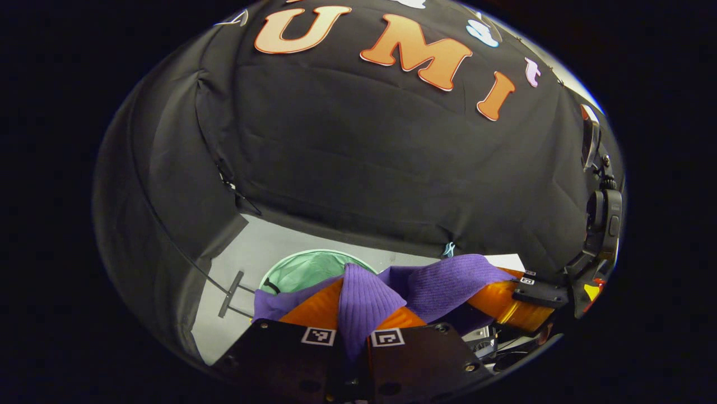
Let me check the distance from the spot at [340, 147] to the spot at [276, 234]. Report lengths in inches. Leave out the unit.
29.5

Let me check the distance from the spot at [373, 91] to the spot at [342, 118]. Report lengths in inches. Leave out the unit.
5.5

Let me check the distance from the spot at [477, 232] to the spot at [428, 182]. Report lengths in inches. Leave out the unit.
19.5

